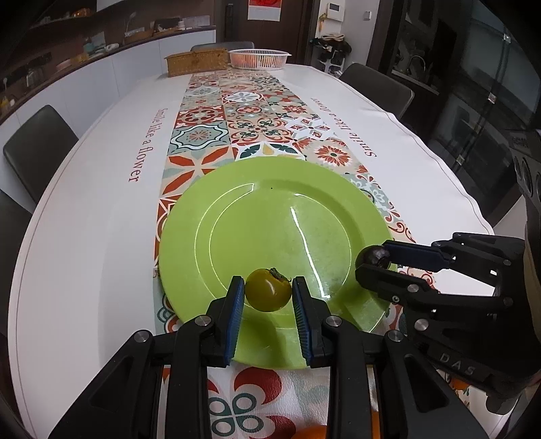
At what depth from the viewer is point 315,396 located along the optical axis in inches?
4.68

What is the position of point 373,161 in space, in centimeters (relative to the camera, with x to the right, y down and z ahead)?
(17.6, -11.4, 30.3)

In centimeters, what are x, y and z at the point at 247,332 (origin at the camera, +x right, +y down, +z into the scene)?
(-1.5, 7.4, 13.6)

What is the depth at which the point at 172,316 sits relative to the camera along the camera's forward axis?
150 mm

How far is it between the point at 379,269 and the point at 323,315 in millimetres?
59

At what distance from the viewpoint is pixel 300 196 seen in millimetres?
227

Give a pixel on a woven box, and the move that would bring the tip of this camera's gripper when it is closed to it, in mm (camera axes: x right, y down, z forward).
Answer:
[195,62], offset (-291, -709, 469)

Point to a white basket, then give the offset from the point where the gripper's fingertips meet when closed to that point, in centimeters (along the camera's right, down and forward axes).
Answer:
(259, 57), offset (-3.6, -73.3, 49.9)

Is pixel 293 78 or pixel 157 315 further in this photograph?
pixel 293 78

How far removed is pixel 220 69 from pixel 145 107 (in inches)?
17.11

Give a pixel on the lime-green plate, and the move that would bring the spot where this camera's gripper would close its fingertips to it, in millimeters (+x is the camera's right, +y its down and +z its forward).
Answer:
(271, 216), offset (3, -47, 79)

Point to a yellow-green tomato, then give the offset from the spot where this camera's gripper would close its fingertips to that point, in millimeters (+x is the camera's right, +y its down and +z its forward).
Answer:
(267, 294), offset (0, 2, -18)

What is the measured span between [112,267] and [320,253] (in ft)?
0.688

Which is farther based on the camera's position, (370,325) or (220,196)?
(220,196)

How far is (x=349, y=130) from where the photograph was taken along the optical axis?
14.26 inches

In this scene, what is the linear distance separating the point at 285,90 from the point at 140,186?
0.472 metres

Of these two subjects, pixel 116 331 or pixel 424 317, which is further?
pixel 116 331

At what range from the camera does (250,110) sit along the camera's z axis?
14.75 inches

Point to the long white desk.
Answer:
(85, 210)

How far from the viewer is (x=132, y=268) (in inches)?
6.67

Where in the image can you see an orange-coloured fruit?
(313, 432)

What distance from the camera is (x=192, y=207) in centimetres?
19.3

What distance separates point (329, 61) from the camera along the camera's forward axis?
143.4cm
